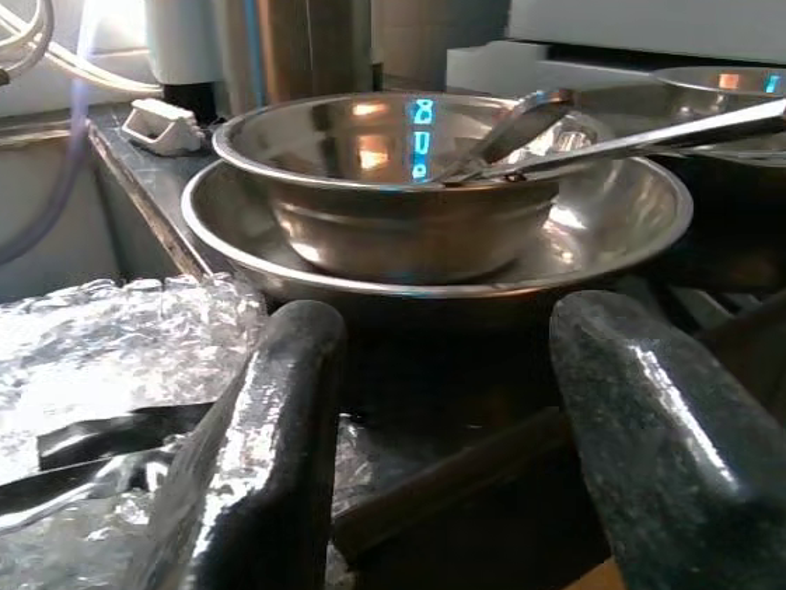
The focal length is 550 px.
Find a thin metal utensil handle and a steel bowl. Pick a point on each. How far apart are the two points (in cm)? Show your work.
Thin metal utensil handle: at (782, 114), depth ≈ 7.6 cm
Steel bowl: at (343, 166), depth ≈ 24.2 cm
Difference in the image plane ≈ 7.4 cm
Depth difference = 24.2 - 7.6 = 16.6 cm
Distance = √(difference in the image plane² + depth difference²) = √(7.4² + 16.6²) = 18.2 cm
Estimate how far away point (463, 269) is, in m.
0.186
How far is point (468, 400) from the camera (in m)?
0.152
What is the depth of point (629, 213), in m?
0.203
